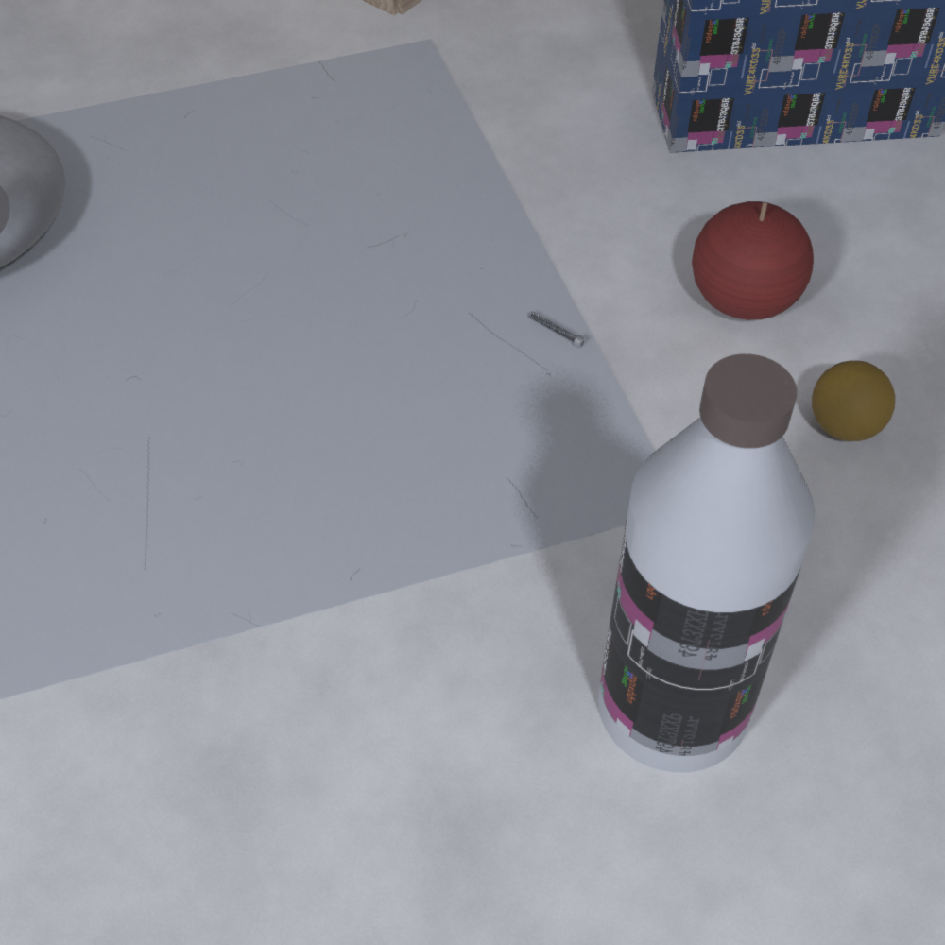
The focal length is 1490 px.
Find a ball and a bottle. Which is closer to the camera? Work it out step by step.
Ball: at (853, 401), depth: about 71.2 cm
Bottle: at (706, 573), depth: about 51.5 cm
Compare the depths: 51.5 < 71.2
Closer: bottle
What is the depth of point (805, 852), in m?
0.606
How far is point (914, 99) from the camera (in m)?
0.864
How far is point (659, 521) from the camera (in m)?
0.519
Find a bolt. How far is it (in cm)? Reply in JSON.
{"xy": [558, 330], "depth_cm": 77.9}
